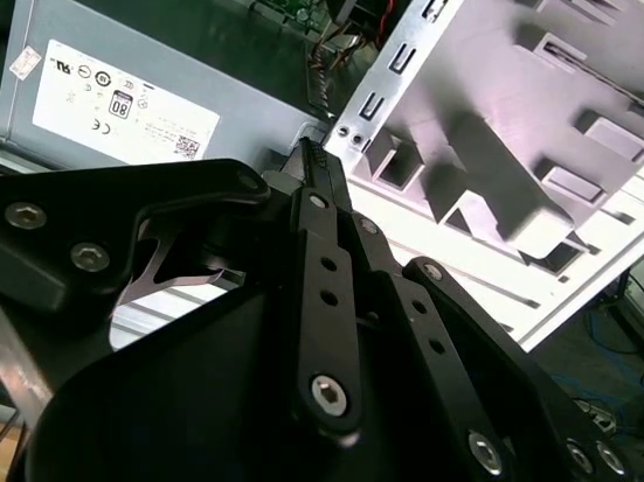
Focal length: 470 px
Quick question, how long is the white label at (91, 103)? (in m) About 0.077 m.
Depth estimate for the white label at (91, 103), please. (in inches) About 8.1 in.
